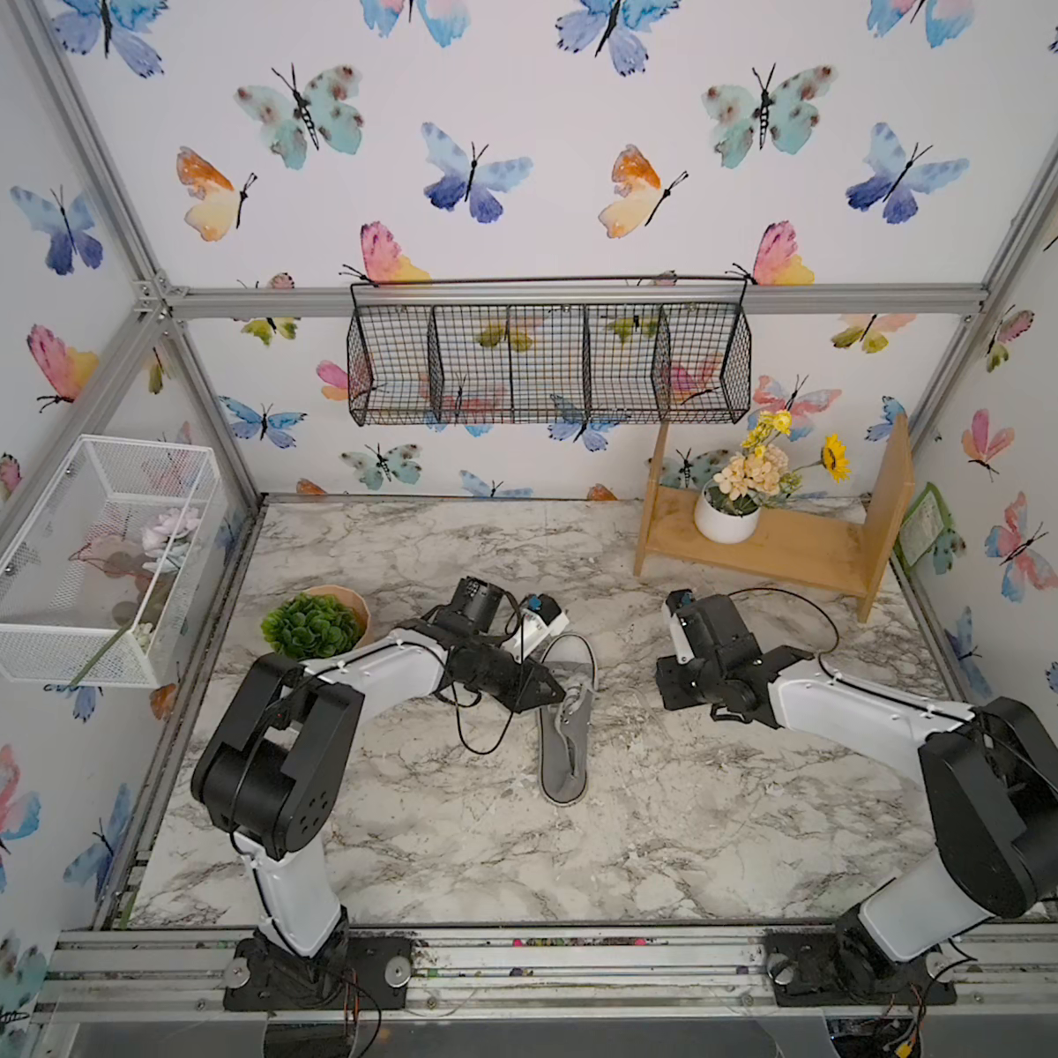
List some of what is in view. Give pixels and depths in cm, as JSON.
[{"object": "wooden shelf rack", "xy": [847, 548], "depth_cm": 106.5}, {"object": "aluminium front rail", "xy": [562, 973], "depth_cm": 76.3}, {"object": "flowers in white pot", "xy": [730, 507], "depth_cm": 102.1}]
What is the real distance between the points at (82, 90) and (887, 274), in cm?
105.6
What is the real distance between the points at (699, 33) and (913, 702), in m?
0.74
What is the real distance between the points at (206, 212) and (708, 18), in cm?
65.6
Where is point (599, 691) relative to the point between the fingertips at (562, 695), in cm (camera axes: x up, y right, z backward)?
-0.8, 5.7, -6.7
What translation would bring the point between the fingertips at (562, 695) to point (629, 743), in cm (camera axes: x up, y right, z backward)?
-7.3, 9.5, -2.5
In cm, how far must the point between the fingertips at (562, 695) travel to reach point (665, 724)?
16.5
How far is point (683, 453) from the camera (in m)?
1.19
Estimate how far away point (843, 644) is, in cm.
104.1
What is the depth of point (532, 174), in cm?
85.4
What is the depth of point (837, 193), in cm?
87.3
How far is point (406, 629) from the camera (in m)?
0.70
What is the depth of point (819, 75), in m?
0.77
